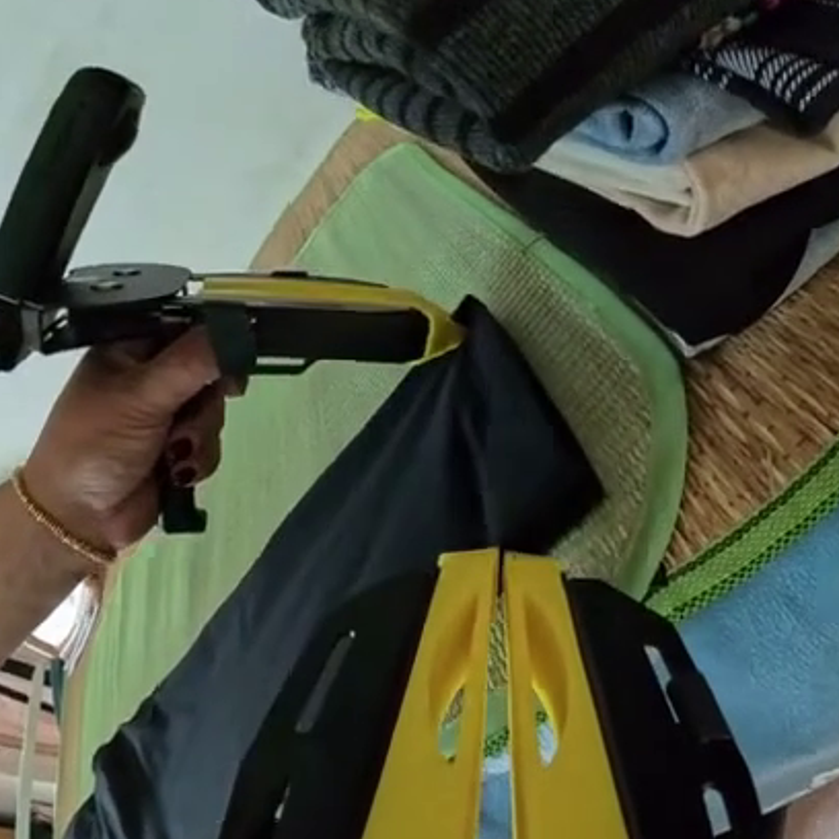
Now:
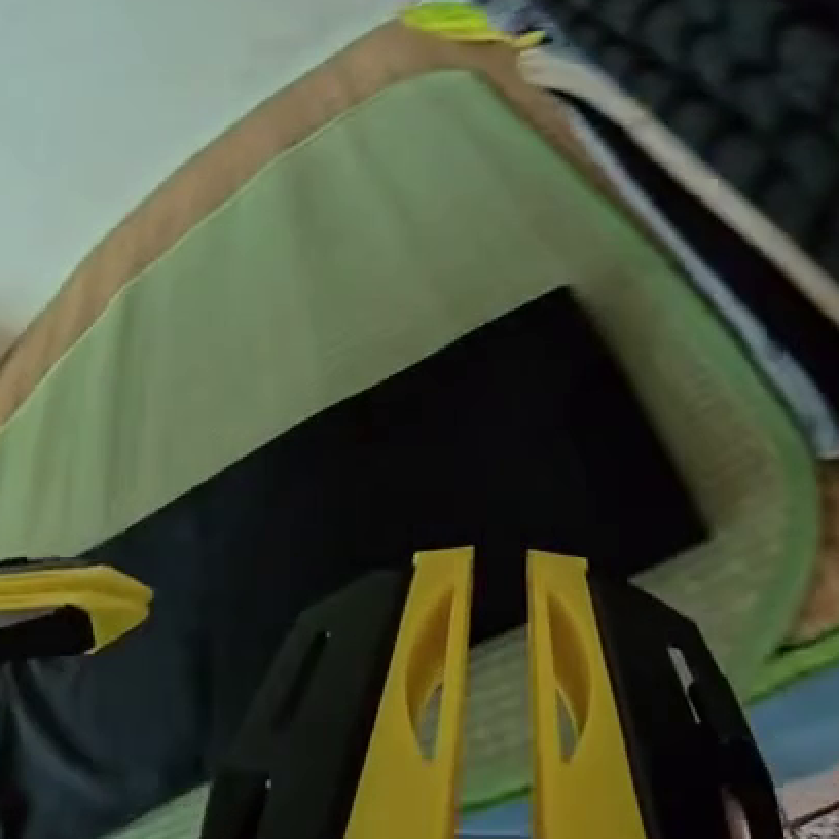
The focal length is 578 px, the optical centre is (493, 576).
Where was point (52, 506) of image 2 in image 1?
[160, 619]
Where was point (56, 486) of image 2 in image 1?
[163, 595]
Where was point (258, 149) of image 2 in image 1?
[274, 268]
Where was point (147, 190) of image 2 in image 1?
hidden
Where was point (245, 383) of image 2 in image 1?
[269, 471]
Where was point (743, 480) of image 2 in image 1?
[616, 413]
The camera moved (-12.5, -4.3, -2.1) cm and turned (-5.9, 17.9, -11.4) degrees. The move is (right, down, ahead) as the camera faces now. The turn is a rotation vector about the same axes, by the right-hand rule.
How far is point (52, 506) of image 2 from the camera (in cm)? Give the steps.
Match in image 1: (160, 619)
Lens distortion: too large to triangulate
Estimated depth ≈ 53.8 cm
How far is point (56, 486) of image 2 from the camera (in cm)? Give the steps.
Match in image 1: (163, 595)
Lens distortion: too large to triangulate
Estimated depth ≈ 54.8 cm
